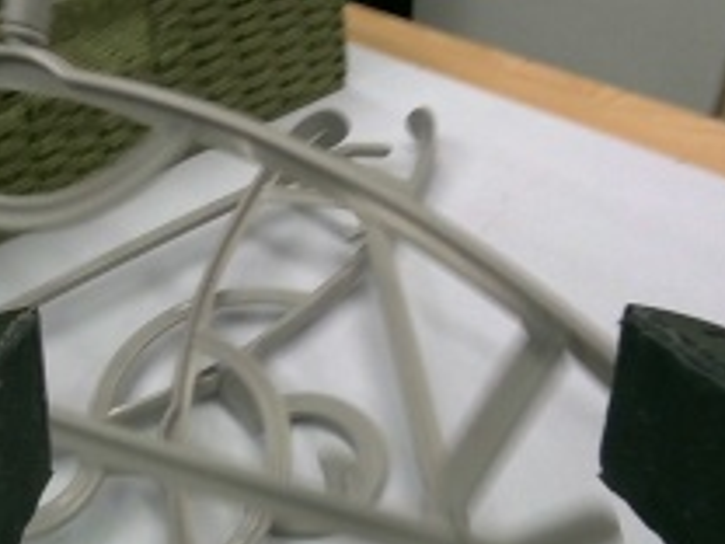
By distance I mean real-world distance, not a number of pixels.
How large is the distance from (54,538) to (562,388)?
0.700 ft

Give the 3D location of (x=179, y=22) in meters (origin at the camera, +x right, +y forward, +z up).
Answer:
(-0.108, 0.438, 0.146)

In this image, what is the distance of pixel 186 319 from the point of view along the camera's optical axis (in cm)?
35.1

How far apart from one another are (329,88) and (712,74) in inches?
45.52

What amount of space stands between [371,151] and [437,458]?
0.715 ft

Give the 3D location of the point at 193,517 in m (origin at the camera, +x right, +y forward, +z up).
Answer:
(-0.064, 0.276, -0.093)

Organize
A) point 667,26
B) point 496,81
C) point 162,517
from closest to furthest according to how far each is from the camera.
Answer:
point 162,517 < point 496,81 < point 667,26

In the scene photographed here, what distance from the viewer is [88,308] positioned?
37.0 centimetres

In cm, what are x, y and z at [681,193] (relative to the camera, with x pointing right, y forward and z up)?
(17.0, 43.8, 4.2)

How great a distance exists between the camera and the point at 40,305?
0.36 m

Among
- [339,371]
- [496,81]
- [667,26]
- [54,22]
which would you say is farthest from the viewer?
[667,26]

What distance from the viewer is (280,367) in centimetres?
33.8

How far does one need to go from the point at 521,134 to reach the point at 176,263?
0.762 ft

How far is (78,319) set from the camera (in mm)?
363

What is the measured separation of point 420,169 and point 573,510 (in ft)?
0.74

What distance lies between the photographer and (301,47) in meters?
0.51

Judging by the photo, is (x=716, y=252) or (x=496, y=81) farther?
(x=496, y=81)

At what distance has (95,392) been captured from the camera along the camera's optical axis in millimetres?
314

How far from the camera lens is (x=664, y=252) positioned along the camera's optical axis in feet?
1.30

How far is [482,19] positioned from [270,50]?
1.31 meters

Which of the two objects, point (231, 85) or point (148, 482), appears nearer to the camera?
point (148, 482)

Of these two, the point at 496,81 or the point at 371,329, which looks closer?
the point at 371,329

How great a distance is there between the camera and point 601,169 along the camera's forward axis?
1.504 ft
